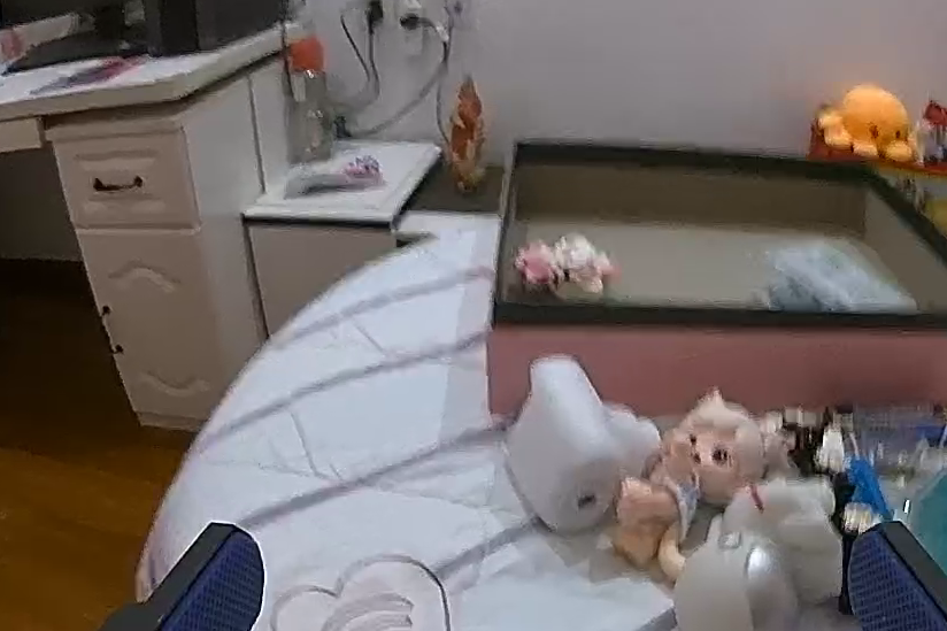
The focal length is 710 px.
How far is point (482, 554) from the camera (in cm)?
26.2
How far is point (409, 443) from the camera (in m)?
0.315
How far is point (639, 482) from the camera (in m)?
0.263
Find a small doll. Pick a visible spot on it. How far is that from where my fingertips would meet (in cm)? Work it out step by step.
Where the fingertips would meet: pixel (547, 507), depth ≈ 13.1 cm
Small doll: pixel (716, 451), depth ≈ 27.4 cm
Ahead = object depth - fingertip depth = 27.4 - 13.1 = 14.3 cm
Right of the fingertips ≈ 6.7 cm
Down from the fingertips ≈ 1.6 cm
Distance = √(ahead² + right² + down²) = √(14.3² + 6.7² + 1.6²) = 15.9 cm
